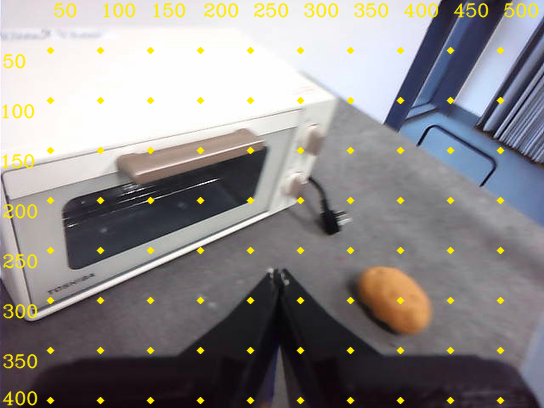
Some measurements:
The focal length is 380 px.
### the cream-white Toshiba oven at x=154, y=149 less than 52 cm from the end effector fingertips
yes

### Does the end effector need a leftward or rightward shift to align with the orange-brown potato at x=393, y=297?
right

